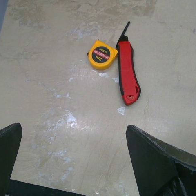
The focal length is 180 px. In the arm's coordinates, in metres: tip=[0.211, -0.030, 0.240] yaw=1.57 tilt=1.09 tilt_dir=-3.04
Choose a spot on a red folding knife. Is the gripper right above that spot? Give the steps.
Red folding knife: at (128, 73)
Where the gripper would land: (99, 136)
Offset right in the image ≈ 0.065 m
Offset up in the image ≈ 0.126 m
Image right, in the arm's axes = (cos(yaw), sin(yaw)) = (cos(1.57), sin(1.57)) = (0.001, 1.000)
Image up, in the arm's axes = (-sin(yaw), cos(yaw)) = (-1.000, 0.001)
Move = offset right × image right + offset up × image up = 0.065 × (0.001, 1.000) + 0.126 × (-1.000, 0.001) = (-0.126, 0.065) m
Target = tip + move = (0.211, -0.030) + (-0.126, 0.065) = (0.085, 0.035) m
Distance to move = √((-0.126)² + 0.065²) = 0.142 m
Lined up (within 0.02 m)? 0.142 ≥ 0.02, so no
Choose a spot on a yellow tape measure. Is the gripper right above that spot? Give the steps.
Yellow tape measure: at (102, 55)
Where the gripper would land: (99, 136)
Offset right in the image ≈ 0.013 m
Offset up in the image ≈ 0.172 m
Image right, in the arm's axes = (cos(yaw), sin(yaw)) = (cos(1.57), sin(1.57)) = (0.001, 1.000)
Image up, in the arm's axes = (-sin(yaw), cos(yaw)) = (-1.000, 0.001)
Move = offset right × image right + offset up × image up = 0.013 × (0.001, 1.000) + 0.172 × (-1.000, 0.001) = (-0.172, 0.013) m
Target = tip + move = (0.211, -0.030) + (-0.172, 0.013) = (0.039, -0.017) m
Distance to move = √((-0.172)² + 0.013²) = 0.172 m
Lined up (within 0.02 m)? 0.172 ≥ 0.02, so no
